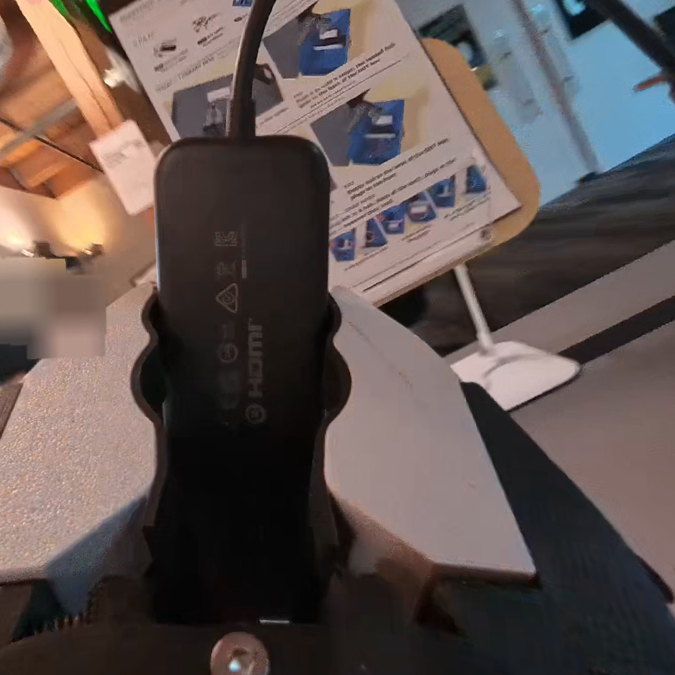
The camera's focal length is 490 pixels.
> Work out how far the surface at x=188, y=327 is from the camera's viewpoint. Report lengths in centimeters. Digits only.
10.8
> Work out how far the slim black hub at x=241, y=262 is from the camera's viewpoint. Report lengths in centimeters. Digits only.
10.7
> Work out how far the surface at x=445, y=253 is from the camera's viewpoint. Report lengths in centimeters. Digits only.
52.1
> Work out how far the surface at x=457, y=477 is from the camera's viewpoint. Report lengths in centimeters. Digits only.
7.9
